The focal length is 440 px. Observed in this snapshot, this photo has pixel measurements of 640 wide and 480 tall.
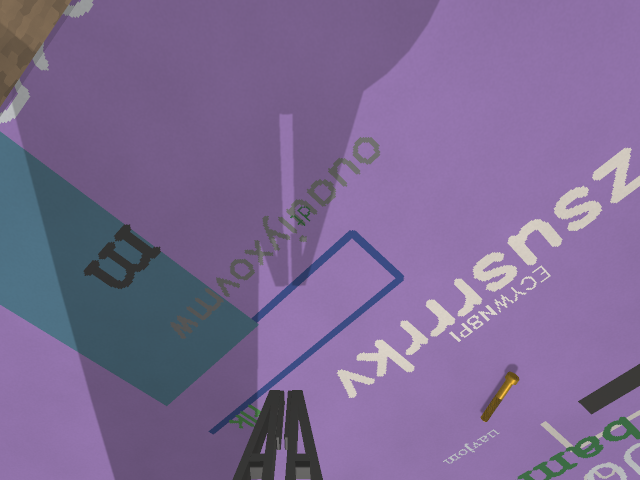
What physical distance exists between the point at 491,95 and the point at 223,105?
7.4cm

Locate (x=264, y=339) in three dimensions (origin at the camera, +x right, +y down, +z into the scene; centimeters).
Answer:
(-2.0, 3.5, 15.6)

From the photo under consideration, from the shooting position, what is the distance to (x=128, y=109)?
0.120 m

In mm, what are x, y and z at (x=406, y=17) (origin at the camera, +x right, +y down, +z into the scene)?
(22, -57, 112)

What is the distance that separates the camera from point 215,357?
0.159 meters

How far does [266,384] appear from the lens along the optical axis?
16.5 cm

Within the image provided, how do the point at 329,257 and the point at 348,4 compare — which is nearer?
the point at 348,4

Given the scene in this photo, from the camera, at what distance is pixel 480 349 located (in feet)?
0.527

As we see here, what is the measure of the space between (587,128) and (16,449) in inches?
9.32

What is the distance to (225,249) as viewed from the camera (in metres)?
0.140

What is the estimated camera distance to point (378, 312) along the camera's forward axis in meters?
0.152

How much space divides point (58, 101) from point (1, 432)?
137 mm

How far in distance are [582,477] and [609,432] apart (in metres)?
0.028

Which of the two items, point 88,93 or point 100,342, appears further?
point 100,342

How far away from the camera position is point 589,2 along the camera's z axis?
112 mm

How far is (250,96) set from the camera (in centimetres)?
12.0

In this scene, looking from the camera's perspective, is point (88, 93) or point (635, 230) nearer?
point (88, 93)
